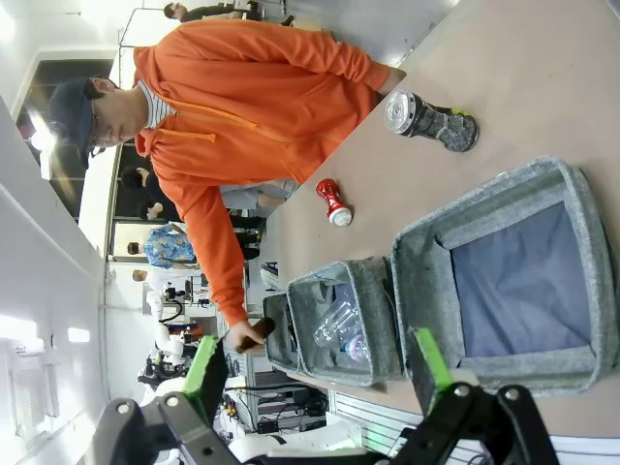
distance from pixel (275, 391) to the dark can at (432, 119) is roughly 243.2 cm
In this image, the depth of pixel (304, 214) is roughly 102.6 cm.
The dark can at (432, 119) lies at roughly 41.1 cm from the camera.
The distance from the camera to pixel (192, 93) is 71.8 cm.
Comparing pixel (148, 79) and pixel (244, 378), the more distant object is pixel (244, 378).
A string stretched from pixel (192, 93) to pixel (304, 214) would measure 47.5 cm.
Comparing pixel (98, 257) with pixel (275, 391), the object at greater depth is pixel (98, 257).
